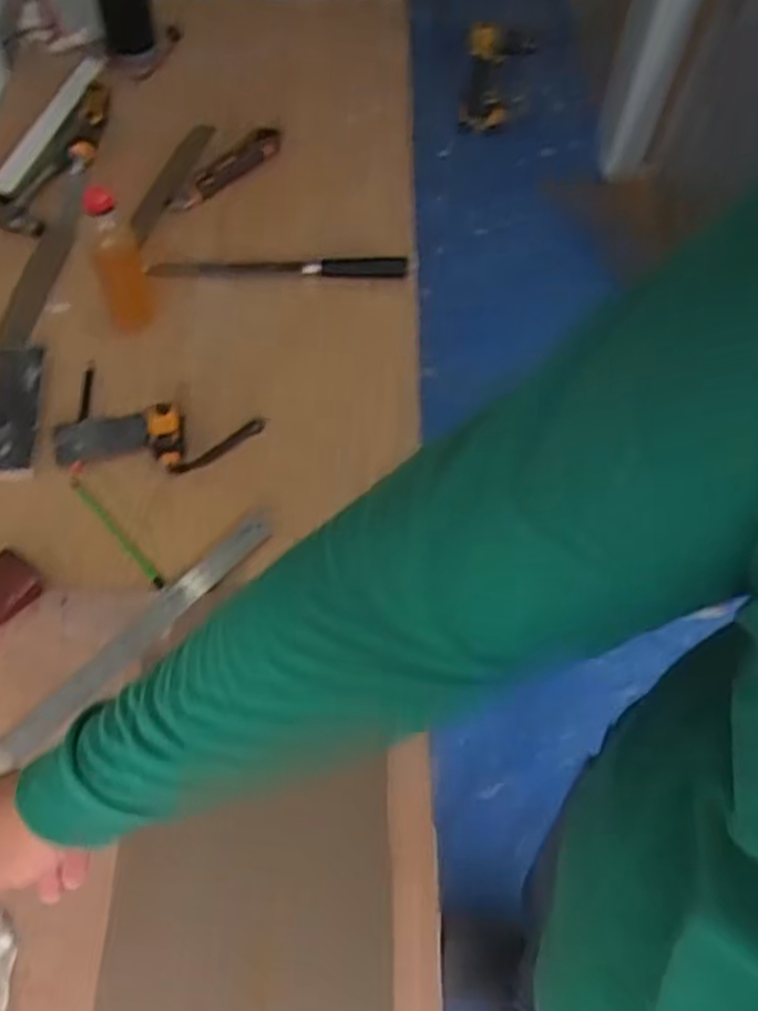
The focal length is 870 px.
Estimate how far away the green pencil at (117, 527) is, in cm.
87.3
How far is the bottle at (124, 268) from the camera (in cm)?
95.1
